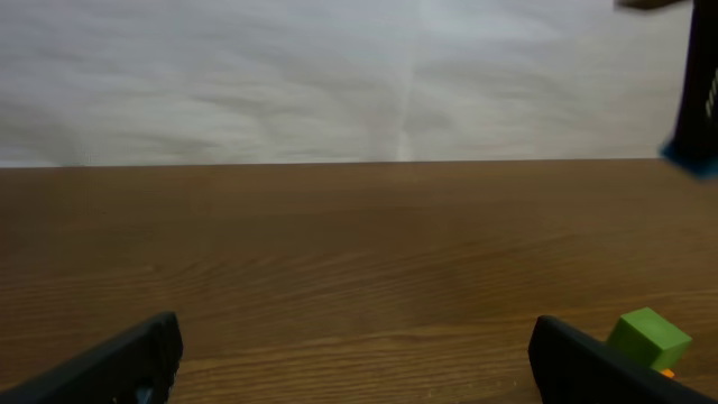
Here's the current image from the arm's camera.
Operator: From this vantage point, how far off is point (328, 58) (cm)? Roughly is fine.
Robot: Estimated at 57 cm.
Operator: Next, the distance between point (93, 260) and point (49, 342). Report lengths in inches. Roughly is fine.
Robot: They're about 4 in apart.
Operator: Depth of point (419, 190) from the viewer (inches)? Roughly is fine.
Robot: The camera is 23 in from point (419, 190).
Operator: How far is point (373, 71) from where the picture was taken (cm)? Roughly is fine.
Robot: Looks like 60 cm.
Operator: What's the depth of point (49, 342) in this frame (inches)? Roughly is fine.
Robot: Estimated at 11 in.
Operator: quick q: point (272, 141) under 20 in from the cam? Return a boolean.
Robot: false
